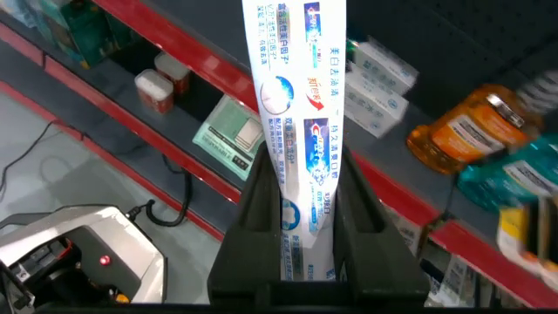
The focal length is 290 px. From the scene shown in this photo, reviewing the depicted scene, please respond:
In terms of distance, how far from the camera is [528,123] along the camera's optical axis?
0.284m

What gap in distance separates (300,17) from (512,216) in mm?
471

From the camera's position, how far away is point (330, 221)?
9.7cm

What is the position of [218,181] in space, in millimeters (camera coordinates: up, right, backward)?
(-62, -147, -761)

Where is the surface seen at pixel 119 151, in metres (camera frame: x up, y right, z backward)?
(0.029, -0.591, -1.097)

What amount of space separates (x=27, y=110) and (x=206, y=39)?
1.217 metres

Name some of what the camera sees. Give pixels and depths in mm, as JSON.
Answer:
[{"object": "box", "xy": [296, 105], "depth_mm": 81}]

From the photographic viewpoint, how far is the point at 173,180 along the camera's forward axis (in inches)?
43.16

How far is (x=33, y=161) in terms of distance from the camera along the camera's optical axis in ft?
3.639

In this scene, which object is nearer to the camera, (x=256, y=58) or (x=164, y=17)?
(x=256, y=58)

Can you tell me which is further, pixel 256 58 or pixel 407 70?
pixel 407 70

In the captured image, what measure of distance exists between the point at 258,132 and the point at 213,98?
0.200 metres

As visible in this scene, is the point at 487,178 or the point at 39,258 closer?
the point at 487,178

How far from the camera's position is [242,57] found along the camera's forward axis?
375mm

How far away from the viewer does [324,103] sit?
0.268 ft

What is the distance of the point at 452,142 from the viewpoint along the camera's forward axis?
34.6cm

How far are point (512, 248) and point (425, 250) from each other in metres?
0.369

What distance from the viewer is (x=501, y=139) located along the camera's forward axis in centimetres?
30.6
